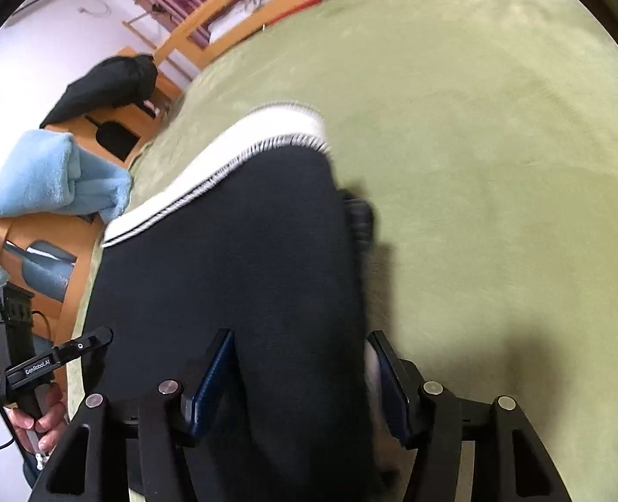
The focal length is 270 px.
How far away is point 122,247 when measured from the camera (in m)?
0.214

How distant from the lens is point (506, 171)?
13.0 centimetres

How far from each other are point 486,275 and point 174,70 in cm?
230.9

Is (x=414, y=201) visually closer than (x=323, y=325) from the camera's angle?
No

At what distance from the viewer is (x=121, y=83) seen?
0.539 m

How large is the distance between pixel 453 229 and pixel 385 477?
5.40 inches

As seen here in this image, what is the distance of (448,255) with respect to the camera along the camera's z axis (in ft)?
0.433

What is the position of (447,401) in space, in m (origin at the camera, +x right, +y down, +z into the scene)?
(0.042, 0.044, 0.063)

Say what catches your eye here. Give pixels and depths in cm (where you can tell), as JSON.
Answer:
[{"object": "black garment", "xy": [109, 85], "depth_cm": 51.3}, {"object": "wooden table", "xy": [40, 231]}]

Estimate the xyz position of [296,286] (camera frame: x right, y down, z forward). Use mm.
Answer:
(-5, 14, 104)

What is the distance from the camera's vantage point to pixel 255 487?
0.076 meters

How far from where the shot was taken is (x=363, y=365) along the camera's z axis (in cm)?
9.3

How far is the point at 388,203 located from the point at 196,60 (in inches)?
41.50

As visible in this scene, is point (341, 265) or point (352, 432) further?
point (341, 265)

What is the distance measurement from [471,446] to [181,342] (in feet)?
0.538

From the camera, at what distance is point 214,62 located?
78.0cm

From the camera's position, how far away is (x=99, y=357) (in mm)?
191

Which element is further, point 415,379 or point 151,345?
point 151,345
